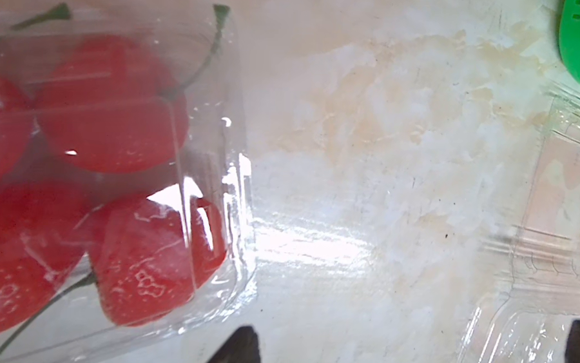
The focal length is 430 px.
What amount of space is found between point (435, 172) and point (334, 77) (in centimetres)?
7.7

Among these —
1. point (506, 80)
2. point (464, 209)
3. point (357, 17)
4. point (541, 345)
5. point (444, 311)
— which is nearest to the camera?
point (357, 17)

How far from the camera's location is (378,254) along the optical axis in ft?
0.755

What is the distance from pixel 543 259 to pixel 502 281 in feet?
0.121

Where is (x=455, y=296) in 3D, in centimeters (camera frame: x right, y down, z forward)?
(10.0, 6.5, 25.9)

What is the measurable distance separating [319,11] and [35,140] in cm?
10.1

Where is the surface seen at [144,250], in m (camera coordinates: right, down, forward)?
(-0.041, 0.018, 0.152)

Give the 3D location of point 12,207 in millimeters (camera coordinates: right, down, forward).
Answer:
(-72, 4, 146)

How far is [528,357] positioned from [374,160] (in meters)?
0.207

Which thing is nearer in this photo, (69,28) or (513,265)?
(69,28)

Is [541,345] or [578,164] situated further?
[541,345]

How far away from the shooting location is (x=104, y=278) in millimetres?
159

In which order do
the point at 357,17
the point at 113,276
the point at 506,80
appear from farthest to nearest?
the point at 506,80, the point at 357,17, the point at 113,276

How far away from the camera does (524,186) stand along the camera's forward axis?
244 mm

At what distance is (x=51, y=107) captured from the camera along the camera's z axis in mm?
139

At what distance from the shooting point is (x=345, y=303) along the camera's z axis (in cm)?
23.5

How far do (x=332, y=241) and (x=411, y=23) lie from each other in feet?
0.344

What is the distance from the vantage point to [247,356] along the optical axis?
99 mm

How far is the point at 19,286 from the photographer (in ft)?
0.493

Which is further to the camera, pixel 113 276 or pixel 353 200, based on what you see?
pixel 353 200

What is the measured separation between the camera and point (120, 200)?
0.149m

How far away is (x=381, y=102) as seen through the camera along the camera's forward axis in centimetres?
19.8

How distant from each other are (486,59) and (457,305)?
0.464ft
